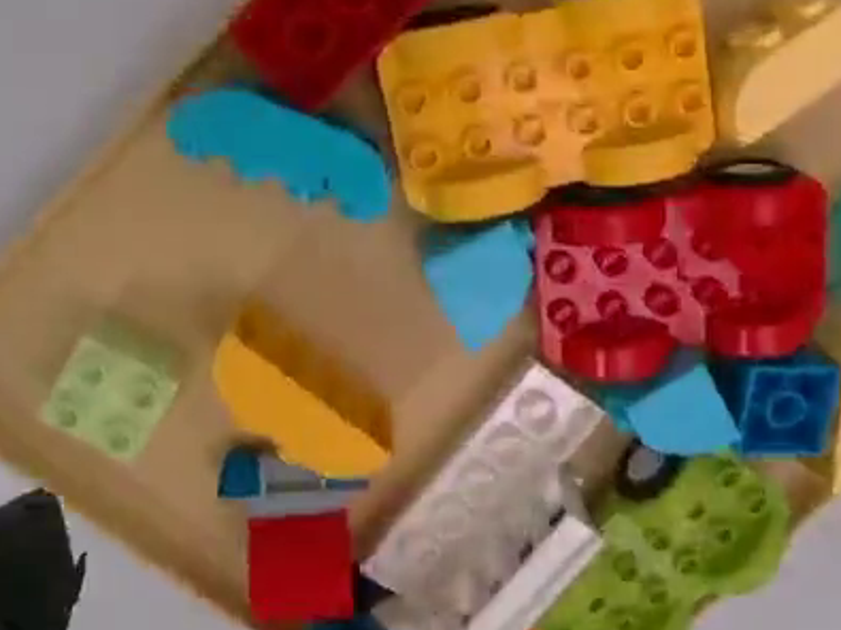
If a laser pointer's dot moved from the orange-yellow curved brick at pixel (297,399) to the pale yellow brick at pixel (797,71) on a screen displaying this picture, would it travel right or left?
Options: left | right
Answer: right
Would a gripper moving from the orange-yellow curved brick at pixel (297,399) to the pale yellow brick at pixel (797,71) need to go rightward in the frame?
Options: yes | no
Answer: yes
